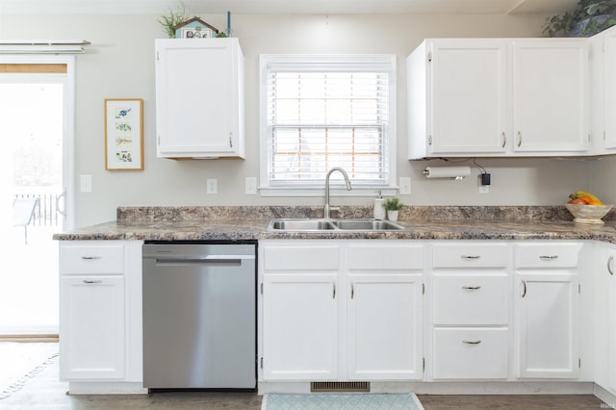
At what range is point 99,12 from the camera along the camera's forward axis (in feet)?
9.41

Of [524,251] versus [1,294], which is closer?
[524,251]

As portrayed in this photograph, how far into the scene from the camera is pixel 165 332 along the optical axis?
2188mm

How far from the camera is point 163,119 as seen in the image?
2.53 meters

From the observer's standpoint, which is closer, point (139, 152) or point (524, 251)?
point (524, 251)

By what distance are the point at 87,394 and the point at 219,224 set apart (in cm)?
122

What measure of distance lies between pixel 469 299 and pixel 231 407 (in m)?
1.43

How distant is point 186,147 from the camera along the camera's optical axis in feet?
8.33

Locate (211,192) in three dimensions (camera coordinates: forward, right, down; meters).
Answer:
(2.93, -0.71, -0.10)

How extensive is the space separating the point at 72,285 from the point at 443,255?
6.73 feet

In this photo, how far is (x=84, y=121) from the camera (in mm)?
2906

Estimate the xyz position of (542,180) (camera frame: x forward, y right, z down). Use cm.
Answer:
(294, 173, -18)

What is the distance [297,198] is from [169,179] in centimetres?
95

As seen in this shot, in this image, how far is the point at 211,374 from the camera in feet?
7.17

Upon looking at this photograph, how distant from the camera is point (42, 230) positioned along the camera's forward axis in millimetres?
3016

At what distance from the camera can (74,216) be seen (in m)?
2.91

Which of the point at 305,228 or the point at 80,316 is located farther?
the point at 305,228

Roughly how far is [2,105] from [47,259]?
1205 mm

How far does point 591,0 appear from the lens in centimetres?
264

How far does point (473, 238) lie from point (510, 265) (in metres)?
0.26

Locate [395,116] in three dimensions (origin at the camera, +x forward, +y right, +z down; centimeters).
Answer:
(291, 64, -64)
